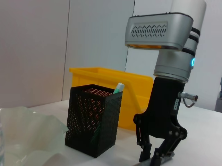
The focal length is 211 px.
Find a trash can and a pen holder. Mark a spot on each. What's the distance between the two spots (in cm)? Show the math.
Trash can: at (104, 81), depth ≈ 51.3 cm
Pen holder: at (94, 119), depth ≈ 35.9 cm
Gap in the image plane ≈ 6.8 cm
Depth gap = 51.3 − 35.9 = 15.4 cm
Distance = √(gap in the image plane² + depth gap²) = √(6.8² + 15.4²) = 16.8 cm
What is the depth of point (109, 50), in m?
0.858
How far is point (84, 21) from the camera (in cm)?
69.6
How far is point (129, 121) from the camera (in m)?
0.491
